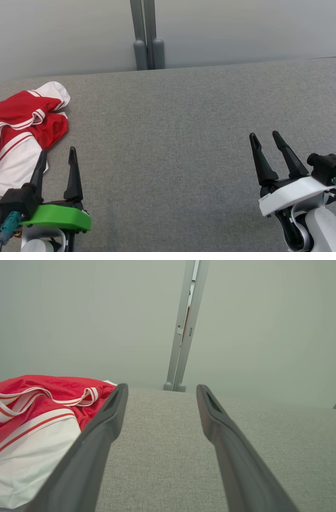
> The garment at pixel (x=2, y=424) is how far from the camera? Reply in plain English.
184 mm.
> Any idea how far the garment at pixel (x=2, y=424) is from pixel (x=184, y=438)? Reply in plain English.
~263 mm
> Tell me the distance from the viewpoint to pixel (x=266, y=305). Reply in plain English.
It's roughly 698 mm from the lens.
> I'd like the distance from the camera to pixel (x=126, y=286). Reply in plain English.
Depth: 606 mm.
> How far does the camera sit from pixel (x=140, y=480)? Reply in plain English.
The depth is 232 mm.
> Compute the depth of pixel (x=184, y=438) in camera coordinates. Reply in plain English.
It's about 312 mm away.
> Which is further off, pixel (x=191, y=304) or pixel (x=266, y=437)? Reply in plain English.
Pixel (x=191, y=304), by depth.
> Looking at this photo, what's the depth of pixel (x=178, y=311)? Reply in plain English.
Somewhere near 673 mm.
